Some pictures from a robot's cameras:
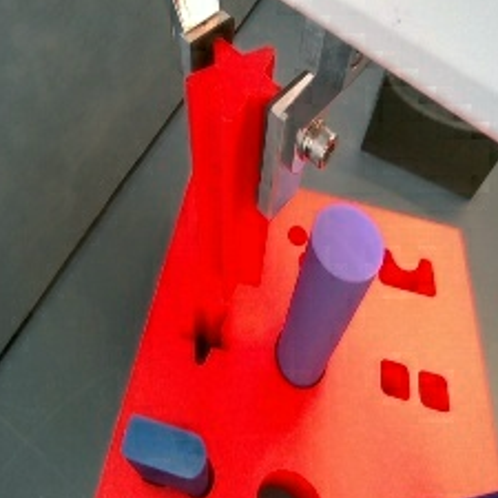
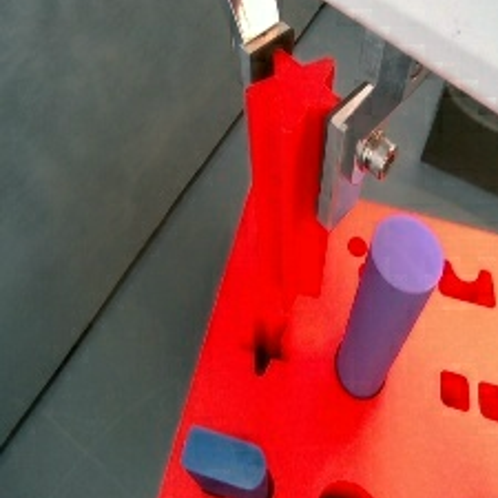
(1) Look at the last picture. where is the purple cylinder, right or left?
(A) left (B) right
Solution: (B) right
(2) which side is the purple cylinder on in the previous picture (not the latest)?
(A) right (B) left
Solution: (A) right
